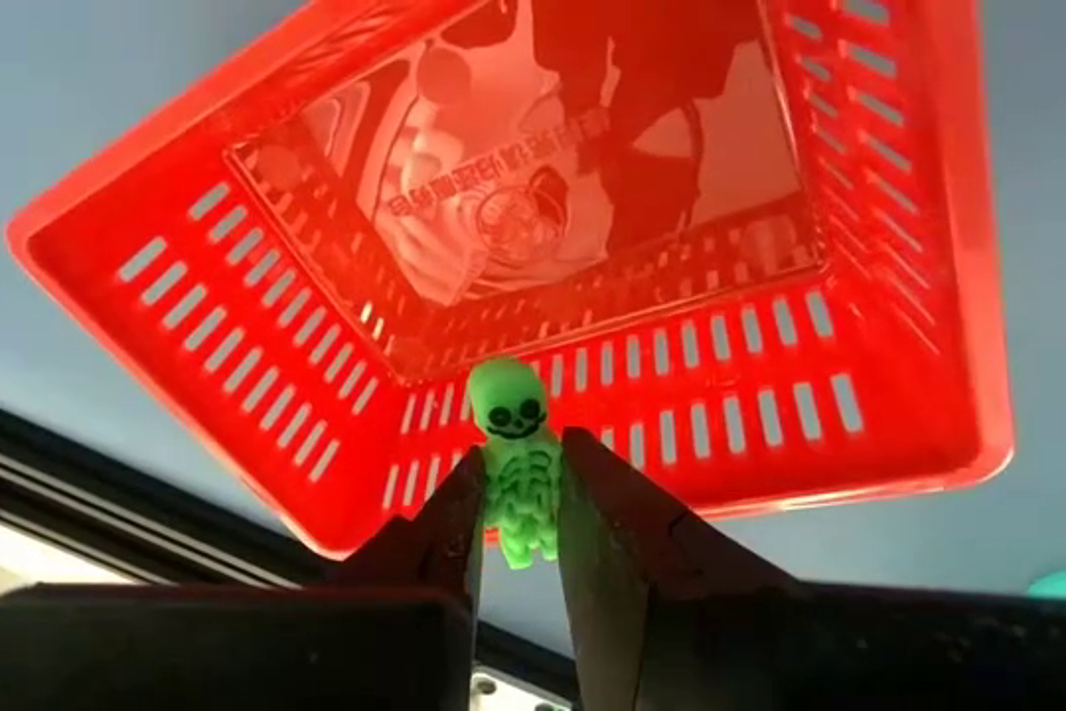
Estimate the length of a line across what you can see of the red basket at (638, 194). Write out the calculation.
Actual size ≈ 15.8 cm
Edges: (60, 302), (990, 219)
Size in the image = √((990 − 60)² + (302 − 219)²) = 934 px
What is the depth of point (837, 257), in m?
0.136
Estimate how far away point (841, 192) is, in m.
0.118
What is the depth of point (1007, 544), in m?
0.189
